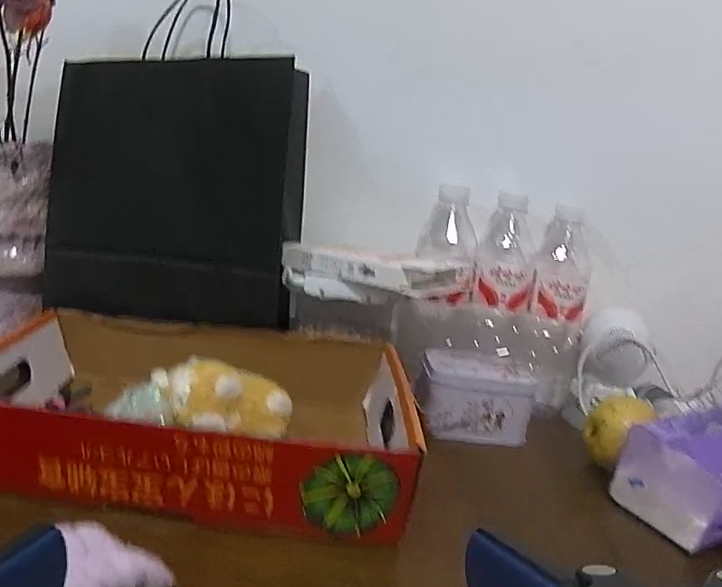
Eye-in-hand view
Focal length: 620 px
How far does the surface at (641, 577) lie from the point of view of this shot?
Close to 35.3 cm.

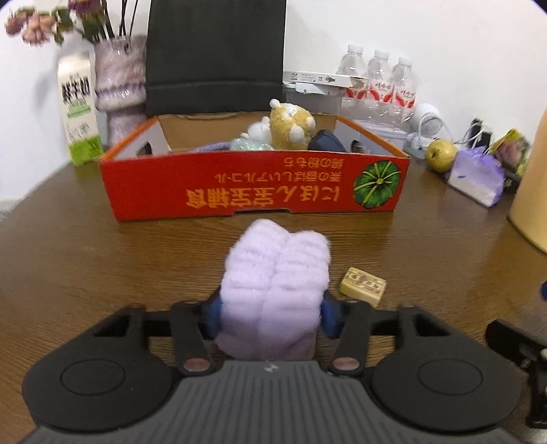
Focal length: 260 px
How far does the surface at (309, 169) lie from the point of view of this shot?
Close to 23.6 cm.

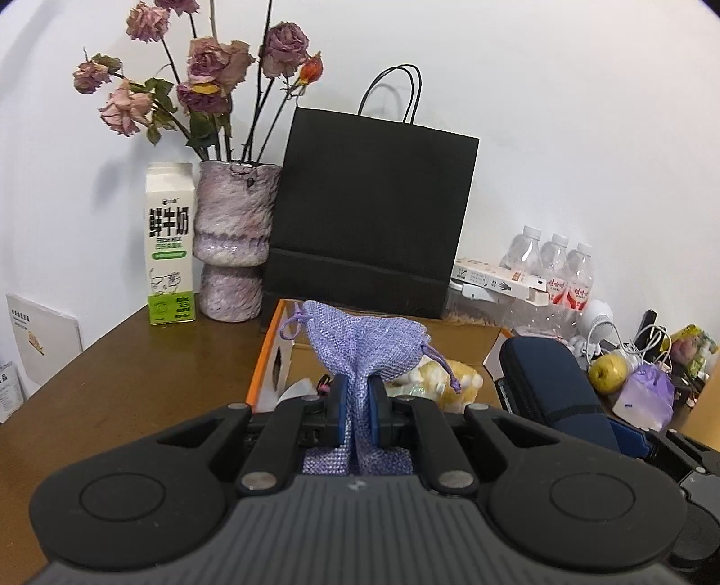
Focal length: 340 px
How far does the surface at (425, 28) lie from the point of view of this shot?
Close to 41.7 cm.

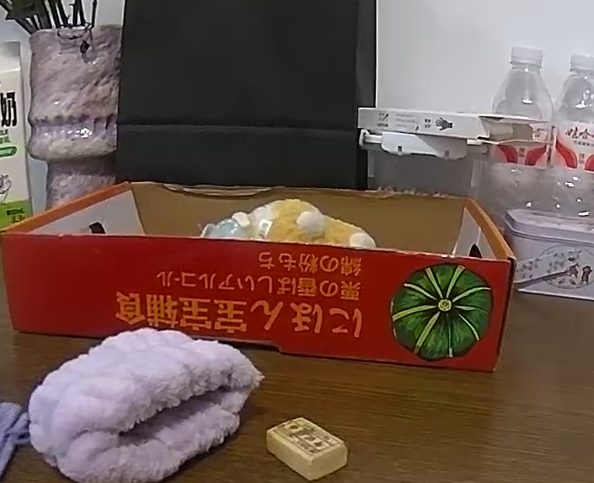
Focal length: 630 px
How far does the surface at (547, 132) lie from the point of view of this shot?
Close to 57.7 cm.

